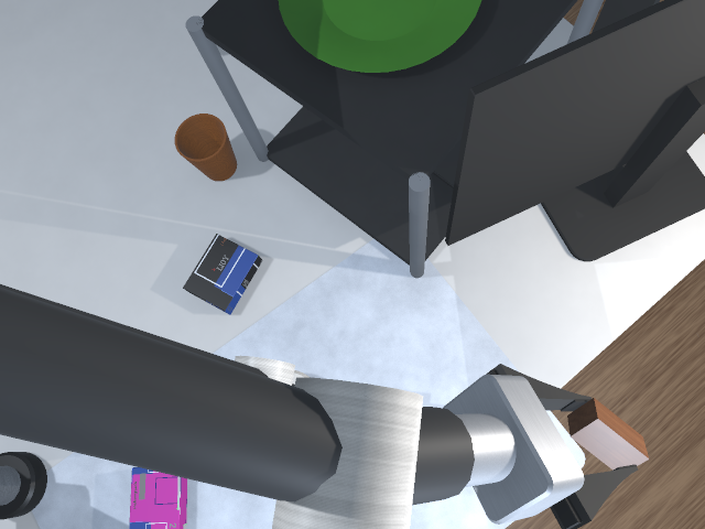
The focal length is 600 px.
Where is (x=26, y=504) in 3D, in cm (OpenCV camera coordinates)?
(-42.6, 31.4, 78.1)

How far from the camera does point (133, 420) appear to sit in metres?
0.226

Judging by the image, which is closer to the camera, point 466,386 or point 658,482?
point 466,386

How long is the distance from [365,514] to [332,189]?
0.661 meters

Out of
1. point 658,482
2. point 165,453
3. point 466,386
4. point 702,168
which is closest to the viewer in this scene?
point 165,453

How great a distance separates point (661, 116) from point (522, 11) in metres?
0.196

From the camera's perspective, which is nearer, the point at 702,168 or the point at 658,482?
the point at 702,168

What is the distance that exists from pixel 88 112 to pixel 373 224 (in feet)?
1.700

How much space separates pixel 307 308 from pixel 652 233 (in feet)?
1.619

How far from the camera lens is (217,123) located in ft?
2.822

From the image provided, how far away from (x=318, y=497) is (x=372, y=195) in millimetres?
645

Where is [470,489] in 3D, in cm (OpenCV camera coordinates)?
(15.2, 28.8, 76.3)

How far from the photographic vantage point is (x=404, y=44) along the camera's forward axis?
58.9 centimetres

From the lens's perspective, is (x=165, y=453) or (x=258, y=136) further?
(x=258, y=136)

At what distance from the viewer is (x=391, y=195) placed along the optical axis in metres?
0.872

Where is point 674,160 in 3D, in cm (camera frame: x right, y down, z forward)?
(40.0, -12.9, 74.0)

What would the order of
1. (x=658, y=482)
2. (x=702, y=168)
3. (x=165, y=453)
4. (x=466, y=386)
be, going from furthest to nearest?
1. (x=658, y=482)
2. (x=702, y=168)
3. (x=466, y=386)
4. (x=165, y=453)

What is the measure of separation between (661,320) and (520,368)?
112.0 centimetres

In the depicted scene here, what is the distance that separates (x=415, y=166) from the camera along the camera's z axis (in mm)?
562

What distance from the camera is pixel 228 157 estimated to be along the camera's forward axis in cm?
87.2

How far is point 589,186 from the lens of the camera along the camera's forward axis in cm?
85.3

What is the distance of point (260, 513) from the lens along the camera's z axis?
30.69 inches

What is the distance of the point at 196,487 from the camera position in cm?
79.6
